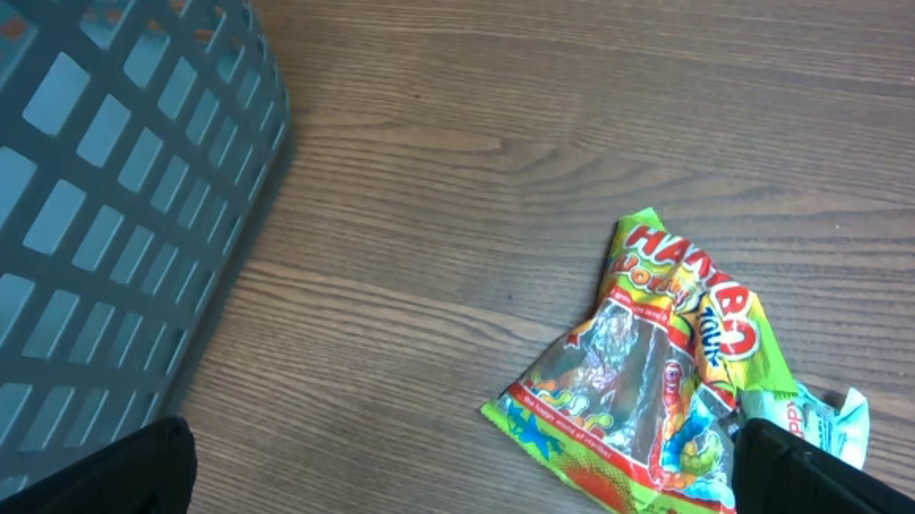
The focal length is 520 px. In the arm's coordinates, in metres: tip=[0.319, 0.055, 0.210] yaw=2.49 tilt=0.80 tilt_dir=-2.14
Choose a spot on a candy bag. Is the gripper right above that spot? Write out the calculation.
Candy bag: pixel (618, 408)
Spot straight below the gripper: (484, 446)
Offset right in the image ≈ 0.071 m
Offset up in the image ≈ 0.019 m
Image right, in the arm's axes = (cos(yaw), sin(yaw)) = (cos(2.49), sin(2.49)) = (-0.795, 0.606)
Image up, in the arm's axes = (-sin(yaw), cos(yaw)) = (-0.606, -0.795)
Move = offset right · image right + offset up · image up = 0.071 · (-0.795, 0.606) + 0.019 · (-0.606, -0.795) = (-0.068, 0.028) m
Goal = tip + move = (0.319, 0.055) + (-0.068, 0.028) = (0.251, 0.083) m
Distance to move = √((-0.068)² + 0.028²) = 0.074 m
Lined up (within 0.02 m)? 0.074 ≥ 0.02, so no
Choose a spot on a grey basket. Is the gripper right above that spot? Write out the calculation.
Grey basket: pixel (124, 138)
Spot straight below the gripper: (484, 446)
Offset right in the image ≈ -0.139 m
Offset up in the image ≈ 0.114 m
Image right, in the arm's axes = (cos(yaw), sin(yaw)) = (cos(2.49), sin(2.49)) = (-0.795, 0.606)
Image up, in the arm's axes = (-sin(yaw), cos(yaw)) = (-0.606, -0.795)
Move = offset right · image right + offset up · image up = -0.139 · (-0.795, 0.606) + 0.114 · (-0.606, -0.795) = (0.041, -0.175) m
Goal = tip + move = (0.319, 0.055) + (0.041, -0.175) = (0.360, -0.120) m
Distance to move = √(0.041² + (-0.175)²) = 0.180 m
Lined up (within 0.02 m)? 0.180 ≥ 0.02, so no
